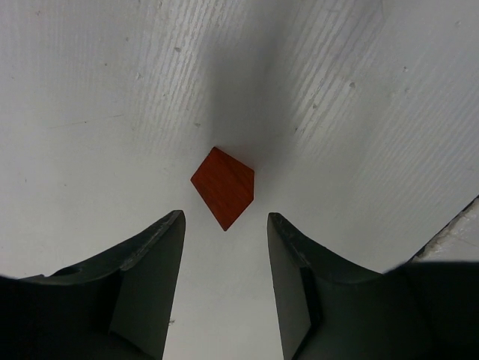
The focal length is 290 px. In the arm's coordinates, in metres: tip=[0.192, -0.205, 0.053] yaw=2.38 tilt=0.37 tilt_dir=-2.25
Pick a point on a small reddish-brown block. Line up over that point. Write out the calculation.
Small reddish-brown block: pixel (223, 186)
Spot straight below the gripper: (226, 208)
Offset right in the image ≈ -0.002 m
Offset up in the image ≈ 0.009 m
Image right, in the arm's axes = (cos(yaw), sin(yaw)) = (cos(2.38), sin(2.38)) = (-0.724, 0.690)
Image up, in the arm's axes = (-sin(yaw), cos(yaw)) = (-0.690, -0.724)
Move = offset right · image right + offset up · image up = -0.002 · (-0.724, 0.690) + 0.009 · (-0.690, -0.724) = (-0.005, -0.008) m
Goal = tip + move = (0.192, -0.205) + (-0.005, -0.008) = (0.187, -0.213) m
Length of the move = √((-0.005)² + (-0.008)²) = 0.009 m
Lined up to begin with (within 0.02 m)? 0.009 < 0.02, so yes
